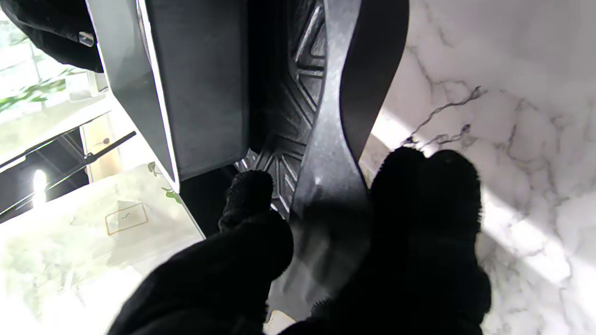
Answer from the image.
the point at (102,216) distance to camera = 0.986 metres
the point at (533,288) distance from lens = 0.273 metres
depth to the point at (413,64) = 0.264 metres
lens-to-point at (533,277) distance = 0.267 metres
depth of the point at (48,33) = 0.320 metres
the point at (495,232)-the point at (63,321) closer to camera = The point at (495,232)
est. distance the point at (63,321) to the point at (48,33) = 0.783 metres
